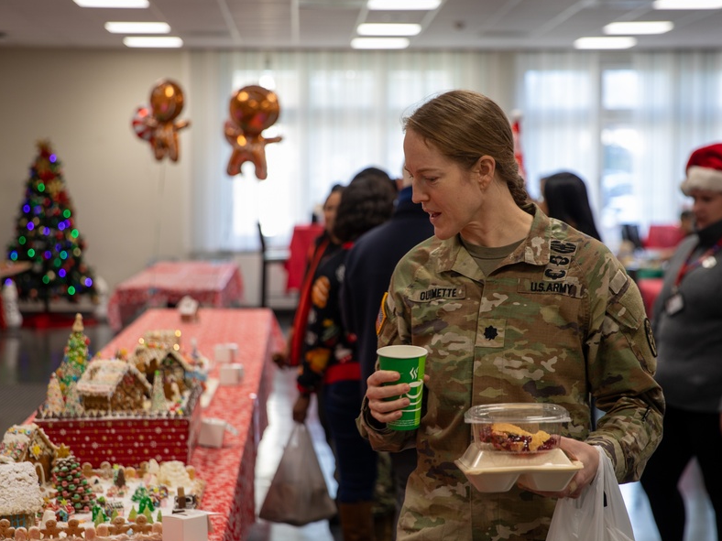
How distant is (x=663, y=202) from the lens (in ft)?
41.8

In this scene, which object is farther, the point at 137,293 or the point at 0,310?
the point at 0,310

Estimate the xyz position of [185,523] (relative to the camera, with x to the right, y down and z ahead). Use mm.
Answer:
(-350, 504, 1895)

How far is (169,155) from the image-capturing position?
6649 mm

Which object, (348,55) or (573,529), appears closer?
(573,529)

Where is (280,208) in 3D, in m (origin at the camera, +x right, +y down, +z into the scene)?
(-1.04, -0.81, 12.32)

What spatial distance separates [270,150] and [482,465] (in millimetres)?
11002

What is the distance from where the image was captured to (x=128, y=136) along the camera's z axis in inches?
482

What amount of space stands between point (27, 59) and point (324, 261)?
9816 mm

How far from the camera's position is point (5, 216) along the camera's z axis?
12.1 m

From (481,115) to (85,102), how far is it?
1137cm

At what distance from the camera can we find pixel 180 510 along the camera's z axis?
1982mm

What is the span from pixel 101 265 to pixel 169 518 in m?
10.9

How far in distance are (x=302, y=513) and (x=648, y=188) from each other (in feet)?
33.5

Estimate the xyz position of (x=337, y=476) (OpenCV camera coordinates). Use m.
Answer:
(-0.09, 0.79, 3.65)

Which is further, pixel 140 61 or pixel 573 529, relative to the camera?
pixel 140 61

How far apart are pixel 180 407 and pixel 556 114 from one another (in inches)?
430

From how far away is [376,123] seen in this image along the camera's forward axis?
12404 millimetres

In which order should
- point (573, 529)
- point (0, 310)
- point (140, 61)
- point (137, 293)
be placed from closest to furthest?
point (573, 529) < point (137, 293) < point (0, 310) < point (140, 61)

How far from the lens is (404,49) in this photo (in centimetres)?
1230

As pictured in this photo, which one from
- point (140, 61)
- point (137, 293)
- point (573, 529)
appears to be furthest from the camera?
point (140, 61)

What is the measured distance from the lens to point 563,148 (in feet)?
41.7

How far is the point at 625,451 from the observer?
5.16ft
